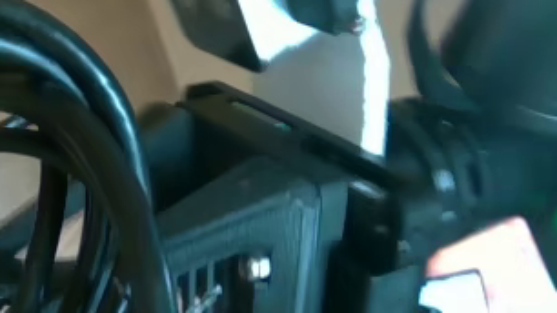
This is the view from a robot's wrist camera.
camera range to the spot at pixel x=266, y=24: 5.6 inches
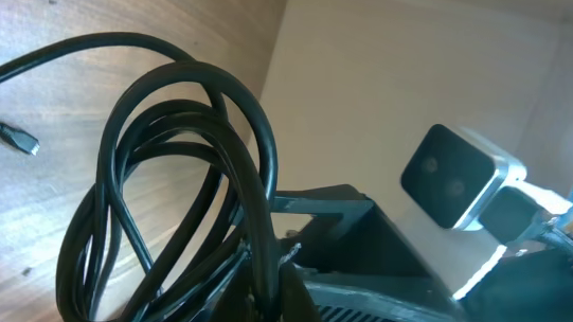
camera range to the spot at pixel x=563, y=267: 7.4 inches
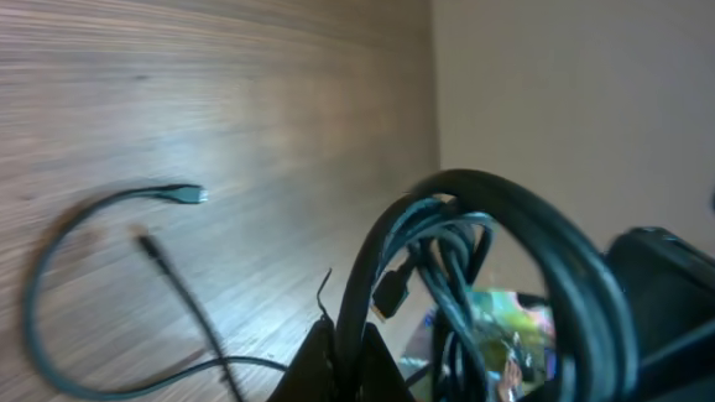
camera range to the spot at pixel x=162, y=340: 11.7 inches
